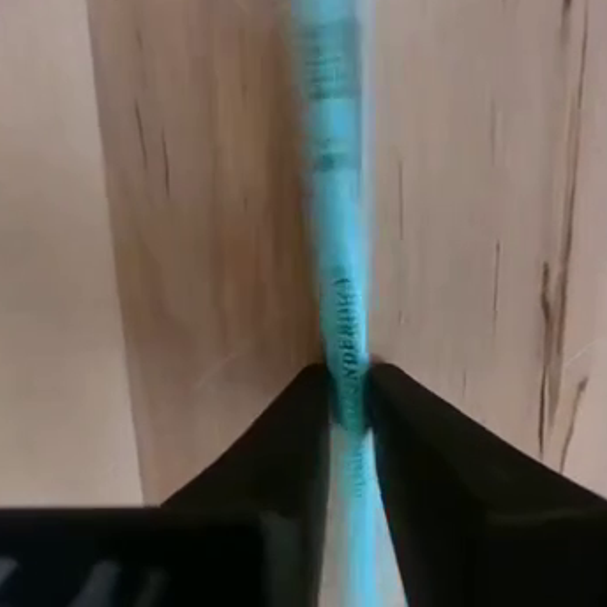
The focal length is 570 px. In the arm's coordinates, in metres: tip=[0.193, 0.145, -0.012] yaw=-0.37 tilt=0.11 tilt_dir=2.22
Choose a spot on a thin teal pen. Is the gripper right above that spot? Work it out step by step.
Thin teal pen: at (332, 237)
Spot straight below the gripper: (358, 375)
Offset right in the picture ≈ -0.006 m
Offset up in the picture ≈ 0.029 m
Picture right, in the arm's axes = (cos(yaw), sin(yaw)) = (cos(-0.37), sin(-0.37)) = (0.932, -0.362)
Picture up, in the arm's axes = (-sin(yaw), cos(yaw)) = (0.362, 0.932)
Move = offset right * picture right + offset up * picture up = -0.006 * (0.932, -0.362) + 0.029 * (0.362, 0.932) = (0.005, 0.029) m
Target = tip + move = (0.193, 0.145) + (0.005, 0.029) = (0.198, 0.174) m
Length of the move = sqrt(0.005^2 + 0.029^2) = 0.029 m
Lined up (within 0.02 m)? 0.029 >= 0.02, so no
